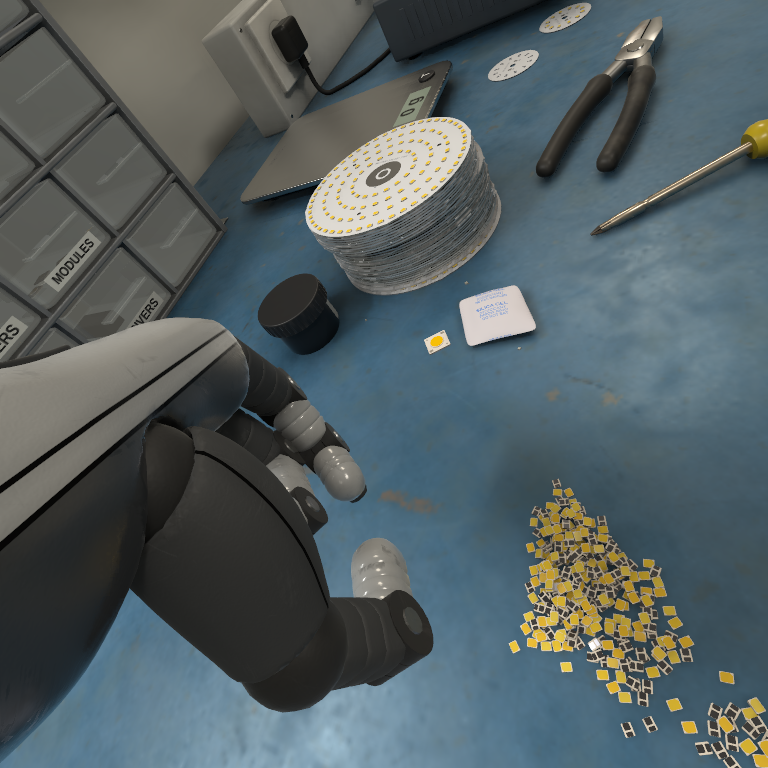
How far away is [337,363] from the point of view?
32.3cm

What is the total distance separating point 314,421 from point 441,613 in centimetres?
9.6

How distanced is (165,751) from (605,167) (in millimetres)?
391

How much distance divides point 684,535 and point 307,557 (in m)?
0.151

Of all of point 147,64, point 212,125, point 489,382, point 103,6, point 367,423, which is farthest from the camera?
point 212,125

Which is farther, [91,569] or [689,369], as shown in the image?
[689,369]

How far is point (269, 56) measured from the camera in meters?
0.604

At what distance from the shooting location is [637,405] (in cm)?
21.4

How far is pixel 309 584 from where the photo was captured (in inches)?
3.59

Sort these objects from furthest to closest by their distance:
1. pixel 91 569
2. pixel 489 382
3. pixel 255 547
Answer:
pixel 489 382 → pixel 255 547 → pixel 91 569

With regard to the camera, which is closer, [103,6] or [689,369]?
[689,369]

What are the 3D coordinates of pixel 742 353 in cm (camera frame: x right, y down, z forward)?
(15.1, -1.3, 20.6)

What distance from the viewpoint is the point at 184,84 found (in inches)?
27.86

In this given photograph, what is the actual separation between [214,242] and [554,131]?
0.354m

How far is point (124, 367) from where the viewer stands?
0.085m

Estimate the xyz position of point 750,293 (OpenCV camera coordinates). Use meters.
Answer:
(0.165, -0.041, 0.221)

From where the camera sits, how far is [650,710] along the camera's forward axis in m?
0.153

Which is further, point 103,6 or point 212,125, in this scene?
point 212,125

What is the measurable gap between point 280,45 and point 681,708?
72.9 cm

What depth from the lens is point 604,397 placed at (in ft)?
0.731

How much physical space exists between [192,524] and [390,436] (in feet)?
0.629

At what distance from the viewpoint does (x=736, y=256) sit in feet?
0.772

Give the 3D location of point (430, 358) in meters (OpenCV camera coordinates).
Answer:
(0.027, -0.015, 0.287)
